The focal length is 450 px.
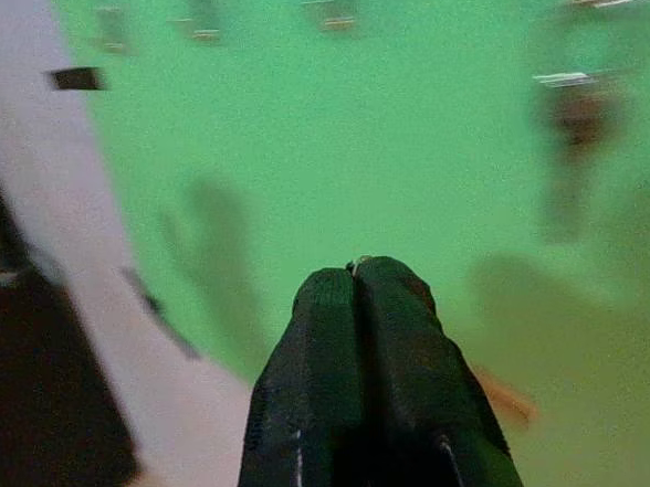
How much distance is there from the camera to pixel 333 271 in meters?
0.092

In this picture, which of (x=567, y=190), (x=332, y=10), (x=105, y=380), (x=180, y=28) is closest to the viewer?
(x=567, y=190)

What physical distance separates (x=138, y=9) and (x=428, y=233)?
0.214 metres

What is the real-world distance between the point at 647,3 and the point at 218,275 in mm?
287

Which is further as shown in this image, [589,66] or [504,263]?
[504,263]

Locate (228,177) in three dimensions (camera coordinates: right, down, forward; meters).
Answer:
(-0.060, -0.041, 0.271)

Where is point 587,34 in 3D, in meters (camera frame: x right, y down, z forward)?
(0.073, -0.058, 0.123)

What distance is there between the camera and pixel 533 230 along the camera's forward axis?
15.8 centimetres

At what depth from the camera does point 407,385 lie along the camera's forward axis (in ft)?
0.202

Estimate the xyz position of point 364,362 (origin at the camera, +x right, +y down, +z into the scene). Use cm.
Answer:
(0.6, 1.9, 7.1)

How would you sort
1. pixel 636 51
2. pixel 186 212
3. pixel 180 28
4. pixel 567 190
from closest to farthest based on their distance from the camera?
pixel 636 51
pixel 567 190
pixel 180 28
pixel 186 212

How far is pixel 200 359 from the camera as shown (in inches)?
17.03

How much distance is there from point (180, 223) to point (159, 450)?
60.6cm

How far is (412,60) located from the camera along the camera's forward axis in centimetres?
16.2

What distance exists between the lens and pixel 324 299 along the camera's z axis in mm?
79

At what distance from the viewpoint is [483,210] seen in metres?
0.168

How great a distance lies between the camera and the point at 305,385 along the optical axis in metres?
0.061

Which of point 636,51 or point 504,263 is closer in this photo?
point 636,51

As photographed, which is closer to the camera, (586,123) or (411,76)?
(586,123)

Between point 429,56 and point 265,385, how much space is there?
13.4cm

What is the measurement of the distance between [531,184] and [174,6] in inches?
8.01

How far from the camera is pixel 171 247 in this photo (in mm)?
368

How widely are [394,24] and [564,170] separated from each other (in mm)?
78
